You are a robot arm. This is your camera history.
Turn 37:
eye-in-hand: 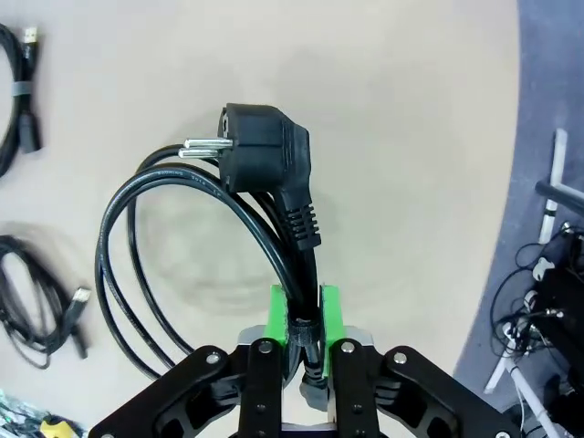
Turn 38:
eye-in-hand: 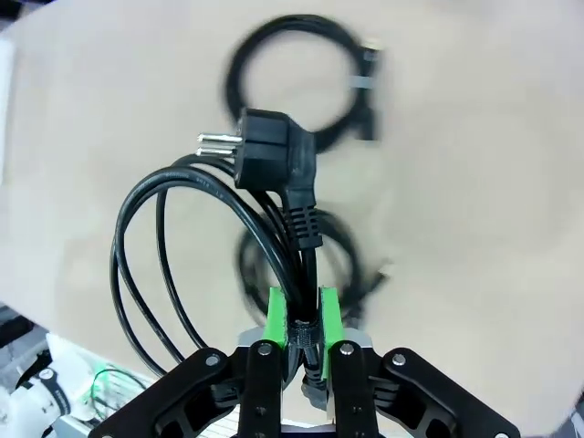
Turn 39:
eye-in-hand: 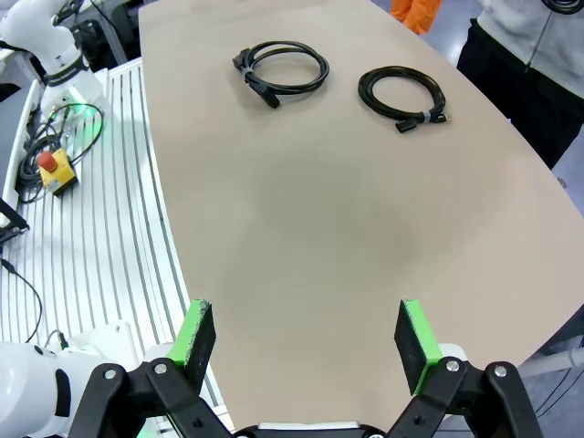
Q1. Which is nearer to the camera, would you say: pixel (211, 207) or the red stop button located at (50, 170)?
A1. pixel (211, 207)

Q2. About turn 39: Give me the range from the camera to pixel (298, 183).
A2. ~43.9 cm

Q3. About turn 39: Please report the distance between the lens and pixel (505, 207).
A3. ~40.9 cm

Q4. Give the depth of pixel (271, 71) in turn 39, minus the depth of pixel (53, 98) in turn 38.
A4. 18.3 cm

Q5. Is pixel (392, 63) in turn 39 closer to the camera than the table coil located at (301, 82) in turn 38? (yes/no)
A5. no

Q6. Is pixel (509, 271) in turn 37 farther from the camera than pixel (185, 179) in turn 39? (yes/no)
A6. yes

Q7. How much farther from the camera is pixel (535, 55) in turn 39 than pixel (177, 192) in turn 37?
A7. 27.2 cm

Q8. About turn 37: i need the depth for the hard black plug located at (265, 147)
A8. ~13.2 cm

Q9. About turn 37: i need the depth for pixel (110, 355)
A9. ~27.5 cm

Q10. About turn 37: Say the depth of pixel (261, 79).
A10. ~19.1 cm

